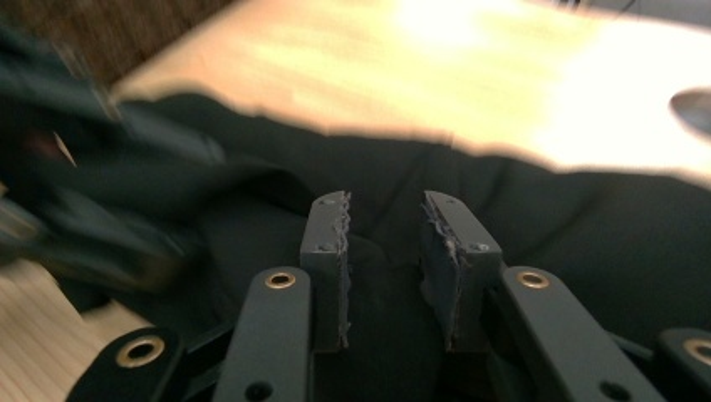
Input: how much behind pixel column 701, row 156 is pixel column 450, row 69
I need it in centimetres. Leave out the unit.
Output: 6.2
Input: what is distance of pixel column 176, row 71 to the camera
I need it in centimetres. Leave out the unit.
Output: 29.9
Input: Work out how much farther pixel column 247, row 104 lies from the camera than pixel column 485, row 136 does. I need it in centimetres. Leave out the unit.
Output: 4.3
